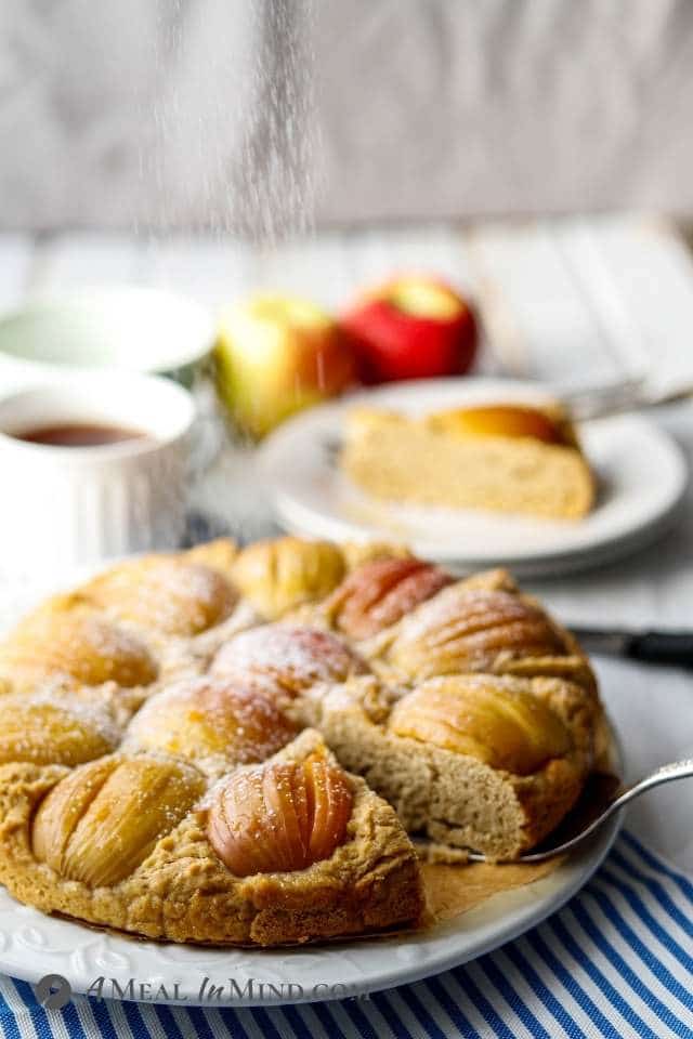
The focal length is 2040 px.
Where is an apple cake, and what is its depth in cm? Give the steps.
Location: (472, 460)
Opposite edges: (342, 449), (591, 473)
Size in the image = sqrt((591 - 342)**2 + (473 - 449)**2) = 250 px
Physical size ~ 11.8 cm
Distance = focal length * physical size / size in the image = 2040 * 11.8 / 250 = 96.3 cm
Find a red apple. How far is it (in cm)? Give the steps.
Location: (412, 330)
Opposite edges: (347, 332), (475, 328)
Size in the image = sqrt((475 - 347)**2 + (332 - 328)**2) = 128 px
Physical size ~ 6.8 cm
Distance = focal length * physical size / size in the image = 2040 * 6.8 / 128 = 108.4 cm
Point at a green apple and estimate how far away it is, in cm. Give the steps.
Location: (278, 360)
Opposite edges: (222, 399), (335, 321)
Size in the image = sqrt((335 - 222)**2 + (399 - 321)**2) = 137 px
Physical size ~ 6.9 cm
Distance = focal length * physical size / size in the image = 2040 * 6.9 / 137 = 102.7 cm
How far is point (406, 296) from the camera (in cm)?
110.6
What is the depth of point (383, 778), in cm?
73.4
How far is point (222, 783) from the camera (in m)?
0.691
